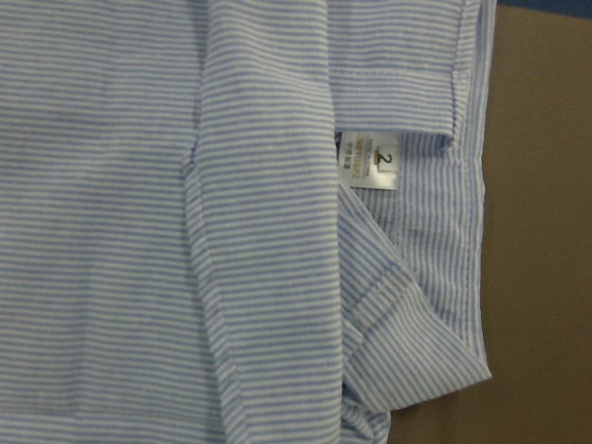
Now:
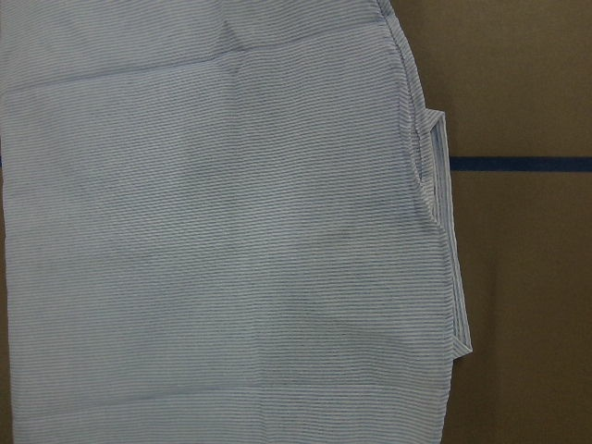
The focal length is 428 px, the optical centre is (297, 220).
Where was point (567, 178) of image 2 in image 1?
out of view
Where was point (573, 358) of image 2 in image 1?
out of view
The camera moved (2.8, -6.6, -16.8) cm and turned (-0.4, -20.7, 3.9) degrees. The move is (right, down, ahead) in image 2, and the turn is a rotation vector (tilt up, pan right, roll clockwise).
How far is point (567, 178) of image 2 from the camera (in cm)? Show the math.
In image 1: out of view, so can't triangulate
Depth ≈ 28.0 cm
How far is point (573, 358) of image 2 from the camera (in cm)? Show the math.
In image 1: out of view, so can't triangulate
Depth ≈ 27.6 cm
